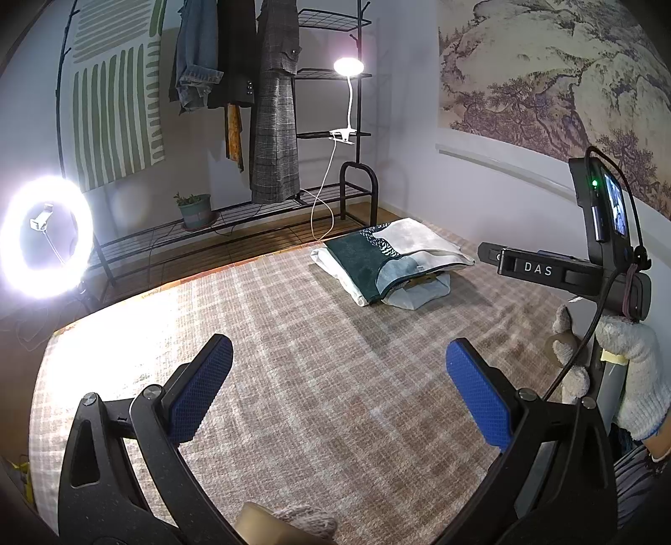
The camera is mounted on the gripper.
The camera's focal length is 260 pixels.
farther from camera (the clip lamp near x=348, y=67 vs the potted plant near x=195, y=210): The potted plant
the spot at x=127, y=281 range from camera: 986 mm
range to the spot at x=456, y=222: 1249 mm
